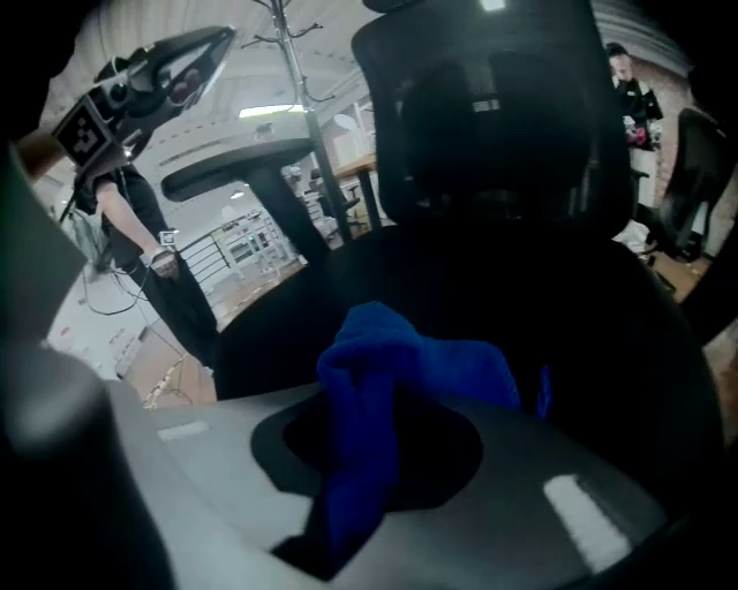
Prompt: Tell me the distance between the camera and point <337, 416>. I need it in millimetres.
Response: 79 mm.

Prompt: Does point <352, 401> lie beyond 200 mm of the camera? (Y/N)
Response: N.

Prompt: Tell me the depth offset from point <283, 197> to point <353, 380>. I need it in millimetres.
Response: -168 mm.

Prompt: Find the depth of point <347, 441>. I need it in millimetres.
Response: 75 mm.

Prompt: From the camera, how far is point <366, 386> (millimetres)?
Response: 84 mm.

